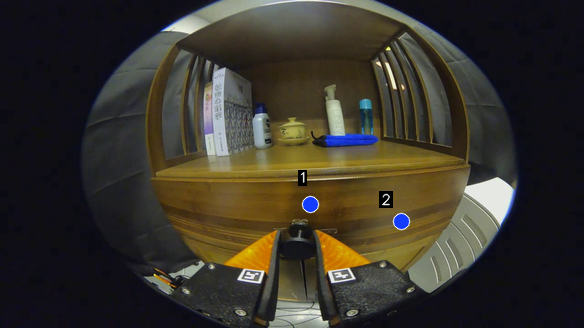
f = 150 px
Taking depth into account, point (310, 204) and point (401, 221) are 5 in apart.
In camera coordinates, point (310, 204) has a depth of 6 in.
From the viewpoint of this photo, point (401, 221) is 6 in away.
